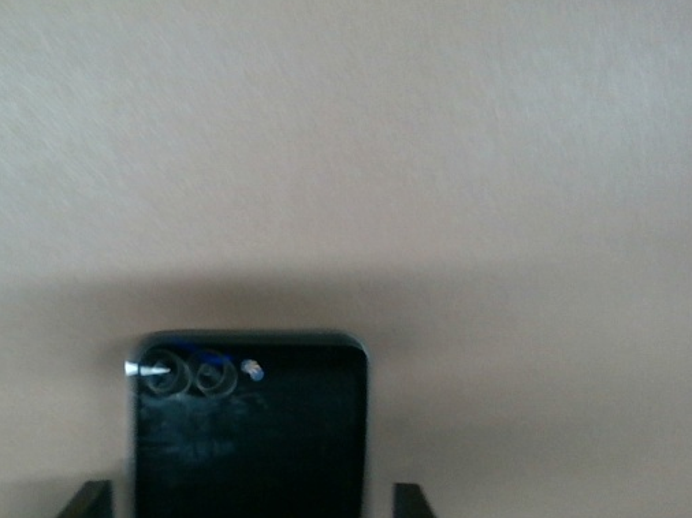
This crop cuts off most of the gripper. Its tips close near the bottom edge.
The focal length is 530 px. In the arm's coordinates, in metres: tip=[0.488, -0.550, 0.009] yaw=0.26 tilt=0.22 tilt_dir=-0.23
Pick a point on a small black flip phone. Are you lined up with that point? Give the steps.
Small black flip phone: at (249, 465)
Where the gripper would land: (252, 500)
Error right in the picture ≈ -0.002 m
Error up in the picture ≈ 0.016 m
Picture right, in the arm's axes = (cos(yaw), sin(yaw)) = (cos(0.26), sin(0.26)) = (0.966, 0.257)
Picture up, in the arm's axes = (-sin(yaw), cos(yaw)) = (-0.257, 0.966)
Move = error right × picture right + error up × picture up = -0.002 × (0.966, 0.257) + 0.016 × (-0.257, 0.966) = (-0.006, 0.015) m
Goal = tip + move = (0.488, -0.550) + (-0.006, 0.015) = (0.482, -0.535) m
Distance to move = √((-0.006)² + 0.015²) = 0.016 m
Lined up (within 0.02 m)? 0.016 < 0.02, so yes
